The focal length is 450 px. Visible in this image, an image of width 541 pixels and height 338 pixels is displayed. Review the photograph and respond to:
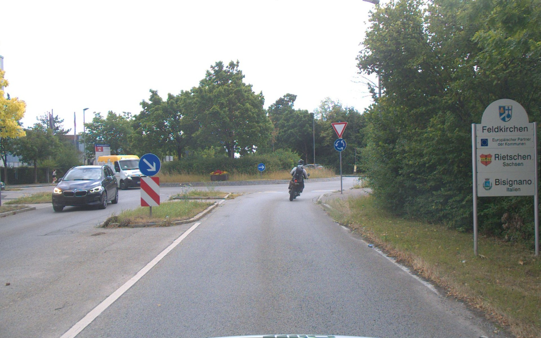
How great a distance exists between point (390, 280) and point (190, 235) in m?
5.05

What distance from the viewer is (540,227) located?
28.3 feet

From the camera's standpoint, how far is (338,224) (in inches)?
482

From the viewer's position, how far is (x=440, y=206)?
11.0m

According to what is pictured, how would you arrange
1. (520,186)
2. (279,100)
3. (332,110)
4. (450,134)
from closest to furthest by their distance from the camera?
(520,186) → (450,134) → (332,110) → (279,100)

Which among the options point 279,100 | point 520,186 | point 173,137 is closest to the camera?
point 520,186

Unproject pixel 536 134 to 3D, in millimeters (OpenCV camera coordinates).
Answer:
(4460, -520, 7771)

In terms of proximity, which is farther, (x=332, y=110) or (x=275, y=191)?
(x=332, y=110)

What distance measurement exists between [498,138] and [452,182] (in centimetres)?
283

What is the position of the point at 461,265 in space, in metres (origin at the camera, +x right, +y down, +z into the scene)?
(2.85, 1.44, 6.95)

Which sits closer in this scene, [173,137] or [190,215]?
[190,215]

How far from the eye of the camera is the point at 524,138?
306 inches

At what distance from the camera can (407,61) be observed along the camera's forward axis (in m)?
10.9

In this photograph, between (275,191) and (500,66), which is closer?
(500,66)

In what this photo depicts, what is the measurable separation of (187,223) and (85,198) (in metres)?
6.48

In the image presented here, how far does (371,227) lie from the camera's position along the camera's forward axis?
10720mm

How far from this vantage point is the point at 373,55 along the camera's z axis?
1222cm

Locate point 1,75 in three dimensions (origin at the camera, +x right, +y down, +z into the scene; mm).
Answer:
(-9799, -3105, 16290)

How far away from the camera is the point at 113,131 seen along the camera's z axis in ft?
197

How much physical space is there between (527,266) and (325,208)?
8.81 m

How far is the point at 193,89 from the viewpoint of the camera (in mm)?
37656

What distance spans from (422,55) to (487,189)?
3829 mm

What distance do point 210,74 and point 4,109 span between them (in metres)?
24.5
